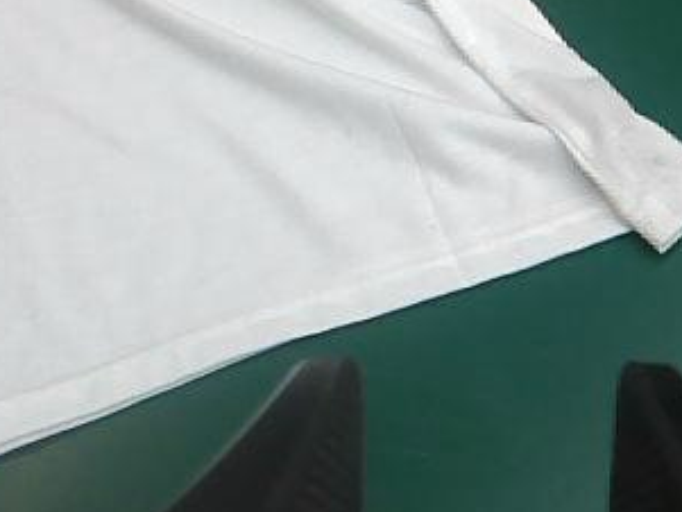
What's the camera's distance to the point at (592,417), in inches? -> 17.2 inches
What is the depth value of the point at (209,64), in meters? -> 0.562 meters
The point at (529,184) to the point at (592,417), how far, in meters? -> 0.113 meters
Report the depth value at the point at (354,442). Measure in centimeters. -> 11.6 centimeters
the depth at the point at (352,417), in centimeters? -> 11.3 centimeters
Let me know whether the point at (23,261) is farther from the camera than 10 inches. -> Yes
